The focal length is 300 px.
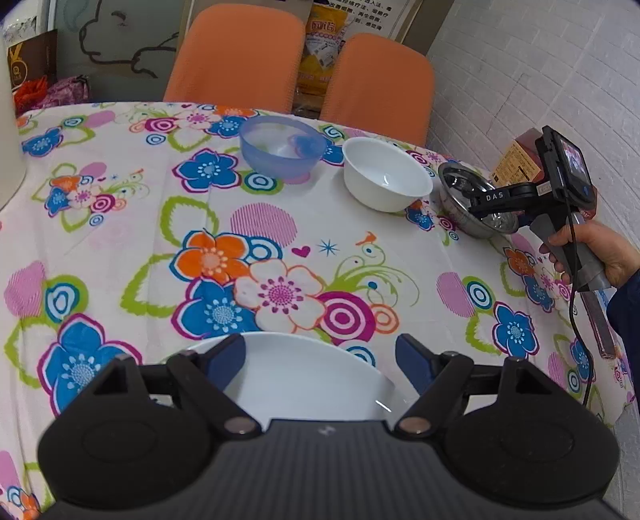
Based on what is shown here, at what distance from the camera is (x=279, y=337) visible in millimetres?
163

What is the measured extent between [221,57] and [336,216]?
27.21 inches

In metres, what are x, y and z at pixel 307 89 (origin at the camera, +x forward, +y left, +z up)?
(1.056, 0.093, 0.719)

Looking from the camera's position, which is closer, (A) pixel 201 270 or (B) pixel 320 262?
(A) pixel 201 270

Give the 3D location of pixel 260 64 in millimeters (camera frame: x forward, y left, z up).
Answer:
(669, 193, 558)

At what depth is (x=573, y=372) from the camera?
11.45 inches

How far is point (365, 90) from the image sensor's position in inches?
31.76

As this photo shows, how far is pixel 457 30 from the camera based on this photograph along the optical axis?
34.48 inches

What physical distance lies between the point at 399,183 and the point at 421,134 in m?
0.691

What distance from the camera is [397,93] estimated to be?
0.836 meters

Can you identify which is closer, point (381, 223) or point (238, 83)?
point (381, 223)

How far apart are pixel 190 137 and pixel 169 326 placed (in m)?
0.261

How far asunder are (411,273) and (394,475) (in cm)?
26.8

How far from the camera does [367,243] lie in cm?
30.4

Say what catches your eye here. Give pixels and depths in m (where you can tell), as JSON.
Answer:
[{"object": "round white ceramic plate", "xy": [308, 380]}, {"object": "flower-printed table", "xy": [120, 224], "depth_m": 0.219}, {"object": "plain white ceramic bowl", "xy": [386, 174], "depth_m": 0.381}, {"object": "shiny stainless steel bowl", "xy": [459, 203], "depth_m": 0.351}, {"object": "translucent blue plastic bowl", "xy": [282, 146], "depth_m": 0.354}]

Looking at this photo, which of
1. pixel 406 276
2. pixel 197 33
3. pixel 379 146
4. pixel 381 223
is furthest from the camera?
pixel 197 33

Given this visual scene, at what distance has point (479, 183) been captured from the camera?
1.362ft

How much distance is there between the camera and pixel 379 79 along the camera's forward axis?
796 millimetres
